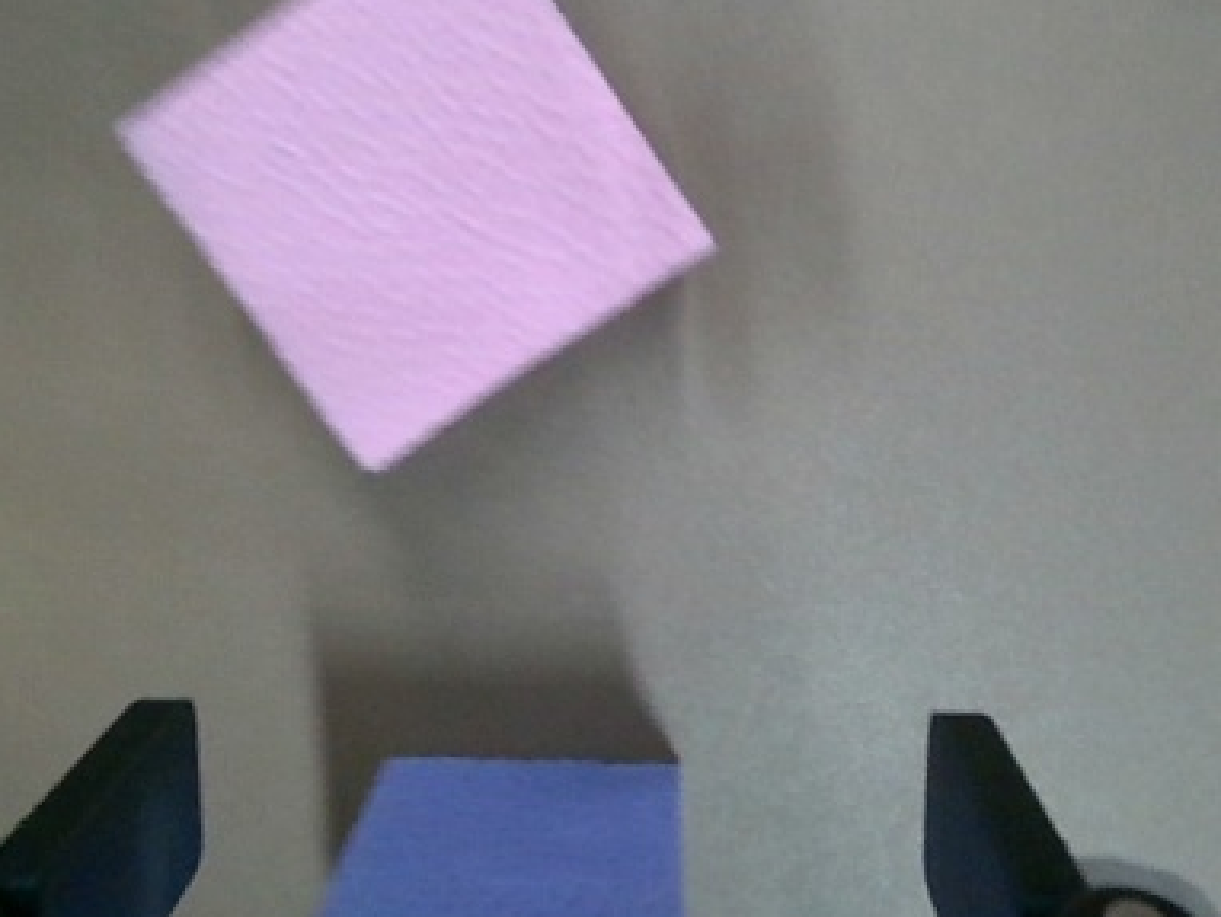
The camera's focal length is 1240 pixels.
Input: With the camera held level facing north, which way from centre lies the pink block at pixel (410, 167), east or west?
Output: west
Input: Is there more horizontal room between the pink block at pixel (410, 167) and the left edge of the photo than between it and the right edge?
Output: no
